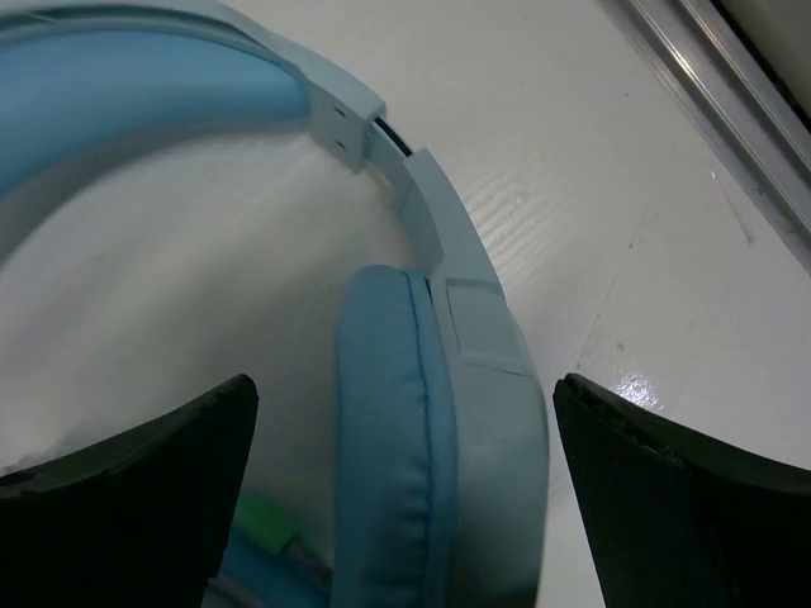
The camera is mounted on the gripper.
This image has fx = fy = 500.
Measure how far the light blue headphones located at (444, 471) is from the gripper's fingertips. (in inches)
I estimate 2.1 in.
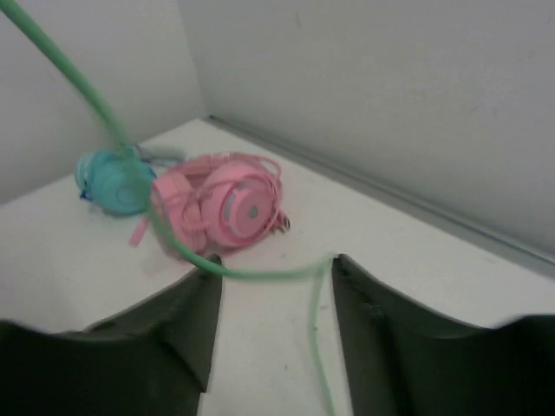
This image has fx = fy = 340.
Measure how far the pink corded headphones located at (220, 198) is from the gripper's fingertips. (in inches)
I estimate 9.4 in.
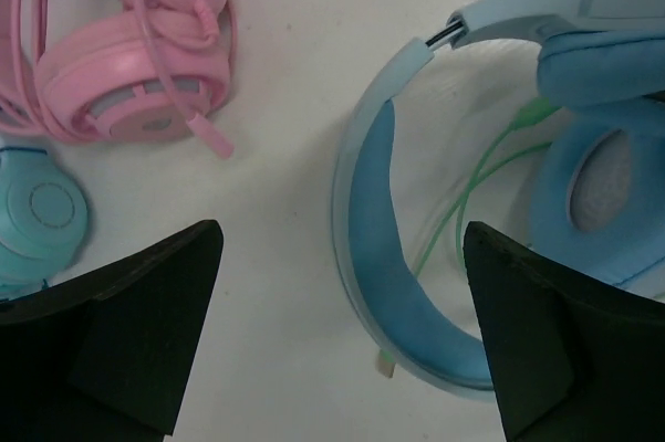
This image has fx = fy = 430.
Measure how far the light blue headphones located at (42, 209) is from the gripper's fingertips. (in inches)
I estimate 9.9 in.
